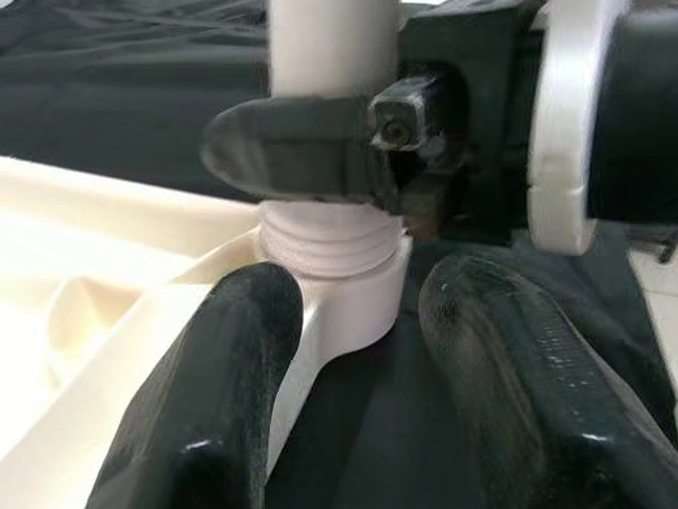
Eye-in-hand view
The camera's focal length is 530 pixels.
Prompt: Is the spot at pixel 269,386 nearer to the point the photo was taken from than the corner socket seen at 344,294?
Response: yes

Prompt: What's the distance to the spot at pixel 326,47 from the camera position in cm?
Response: 13.5

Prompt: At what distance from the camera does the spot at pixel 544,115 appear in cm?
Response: 10.0

